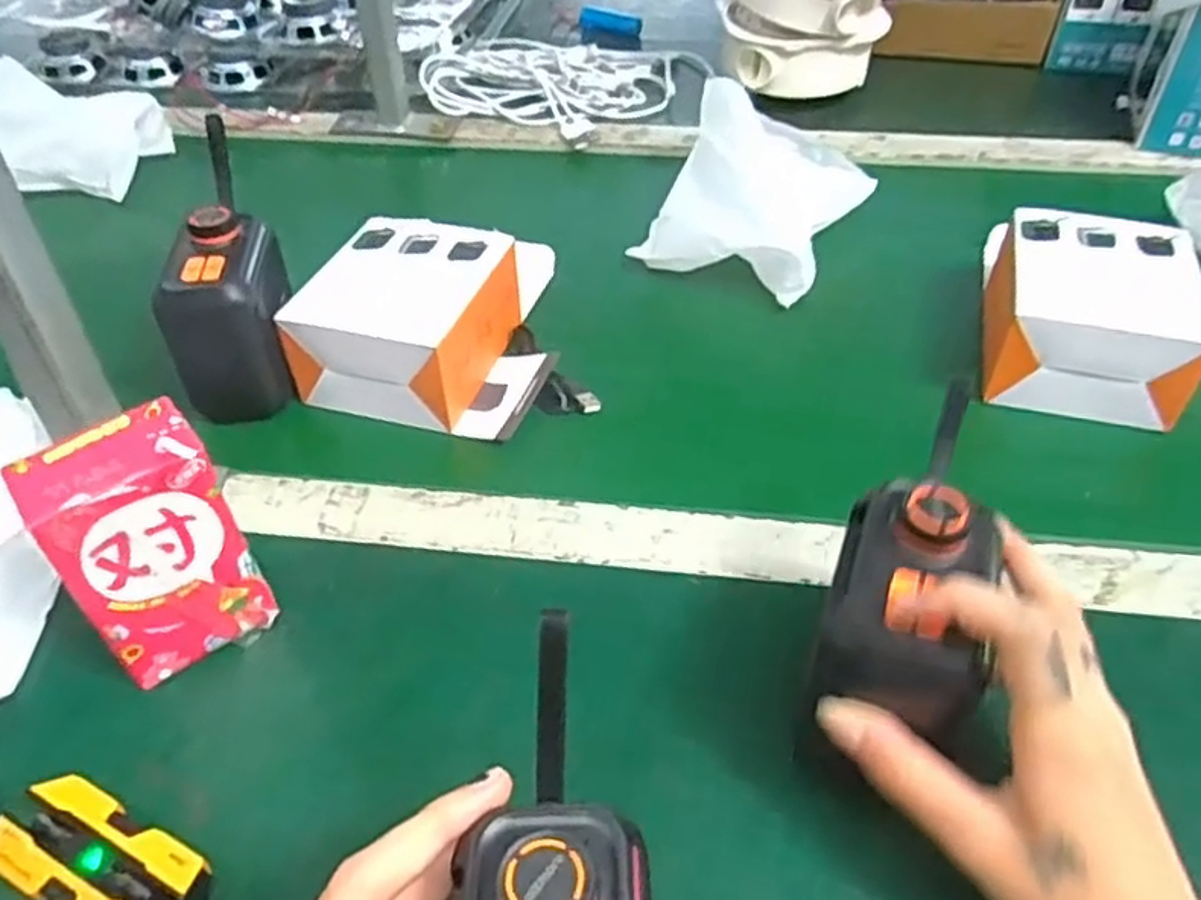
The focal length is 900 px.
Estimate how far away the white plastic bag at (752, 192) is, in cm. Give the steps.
Opposite edges: (737, 83), (649, 268)
Real size ~ 14.2 cm
Size in pixels = sqrt((737 - 649)**2 + (268 - 83)**2) = 205 px
Distance from the camera = focal length * real size / size in pixels = 900 * 14.2 / 205 = 62.3 cm
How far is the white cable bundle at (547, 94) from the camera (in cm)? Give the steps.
Opposite edges: (427, 56), (712, 76)
Real size ~ 26.2 cm
Size in pixels = sqrt((712 - 427)**2 + (76 - 56)**2) = 286 px
Distance from the camera = focal length * real size / size in pixels = 900 * 26.2 / 286 = 82.4 cm
